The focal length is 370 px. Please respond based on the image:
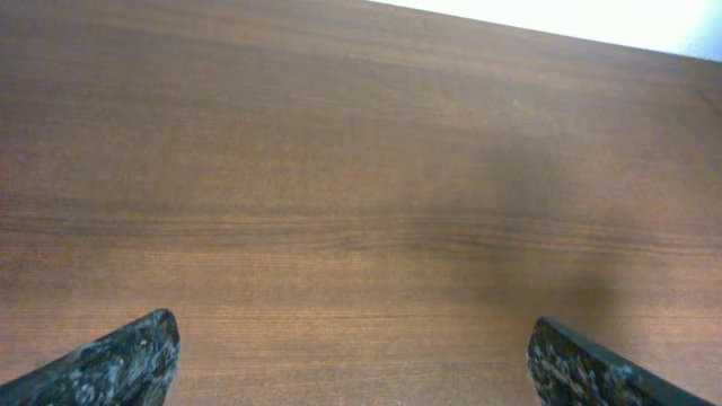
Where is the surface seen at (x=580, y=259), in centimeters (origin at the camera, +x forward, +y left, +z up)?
(39.1, -23.5, -6.0)

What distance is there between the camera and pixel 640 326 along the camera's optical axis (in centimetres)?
36.4

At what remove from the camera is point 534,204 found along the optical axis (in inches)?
16.48

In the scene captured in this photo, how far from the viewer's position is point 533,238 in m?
0.39

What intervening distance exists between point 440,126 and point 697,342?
1.148ft

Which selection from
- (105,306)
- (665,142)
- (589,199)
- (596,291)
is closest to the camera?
(105,306)

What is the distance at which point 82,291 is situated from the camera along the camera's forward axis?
0.27 m

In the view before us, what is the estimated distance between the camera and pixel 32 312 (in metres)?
0.26

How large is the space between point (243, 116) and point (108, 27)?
20.0 cm

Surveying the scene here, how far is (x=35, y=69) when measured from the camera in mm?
367

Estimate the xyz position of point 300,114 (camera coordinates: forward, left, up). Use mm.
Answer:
(413, 69, 101)

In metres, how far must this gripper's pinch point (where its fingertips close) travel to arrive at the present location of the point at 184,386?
0.22

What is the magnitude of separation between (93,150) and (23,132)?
0.201ft

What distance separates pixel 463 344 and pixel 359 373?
0.312ft

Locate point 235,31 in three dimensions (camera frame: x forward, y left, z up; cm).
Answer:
(46.3, 16.1, 22.0)

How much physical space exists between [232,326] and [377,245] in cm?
14.3

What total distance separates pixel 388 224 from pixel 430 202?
57 mm

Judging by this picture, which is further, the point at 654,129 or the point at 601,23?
the point at 601,23

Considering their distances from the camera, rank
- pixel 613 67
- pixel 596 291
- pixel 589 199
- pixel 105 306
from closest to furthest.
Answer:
pixel 105 306
pixel 596 291
pixel 589 199
pixel 613 67

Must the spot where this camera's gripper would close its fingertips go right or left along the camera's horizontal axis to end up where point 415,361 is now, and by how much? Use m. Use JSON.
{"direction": "right", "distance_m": 0.045}

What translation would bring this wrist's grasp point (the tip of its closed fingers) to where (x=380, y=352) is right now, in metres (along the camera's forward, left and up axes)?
(0.202, -0.016, -0.087)

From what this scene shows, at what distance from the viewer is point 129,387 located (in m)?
0.07

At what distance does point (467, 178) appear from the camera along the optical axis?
0.42 meters

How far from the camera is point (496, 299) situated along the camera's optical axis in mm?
345

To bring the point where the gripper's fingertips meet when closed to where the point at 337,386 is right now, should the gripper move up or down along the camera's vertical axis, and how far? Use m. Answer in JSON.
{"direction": "down", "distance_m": 0.105}

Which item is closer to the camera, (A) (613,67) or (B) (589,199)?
(B) (589,199)
